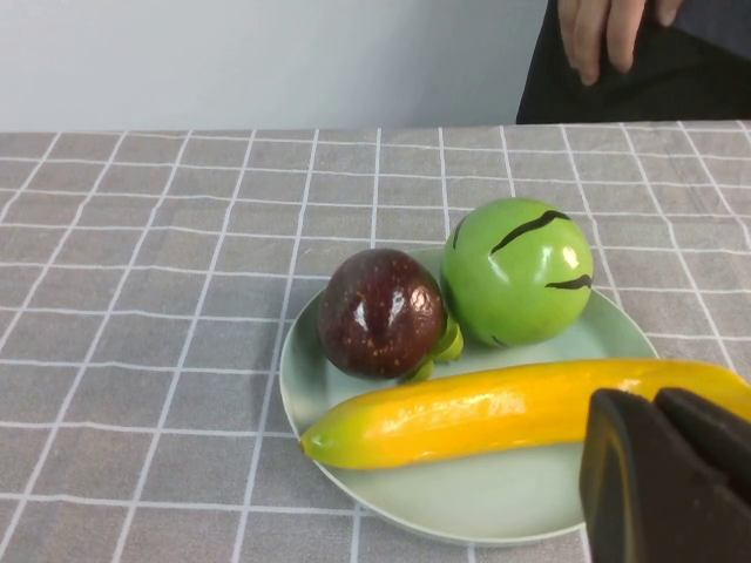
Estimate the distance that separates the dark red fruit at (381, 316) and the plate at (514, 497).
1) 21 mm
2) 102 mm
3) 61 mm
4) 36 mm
2
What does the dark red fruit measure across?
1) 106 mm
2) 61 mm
2
